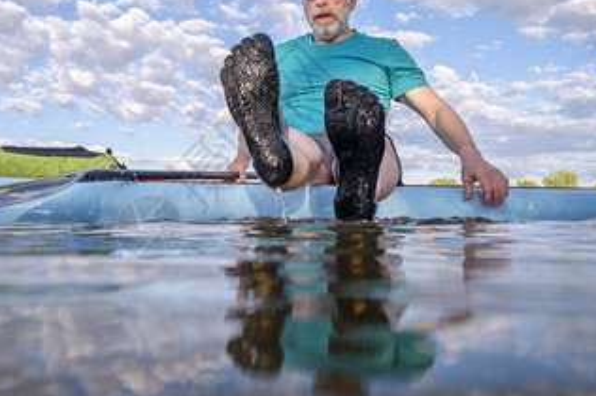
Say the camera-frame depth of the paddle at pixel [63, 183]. approximately 2.08 m
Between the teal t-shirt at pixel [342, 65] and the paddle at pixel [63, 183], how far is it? approximately 0.88 m
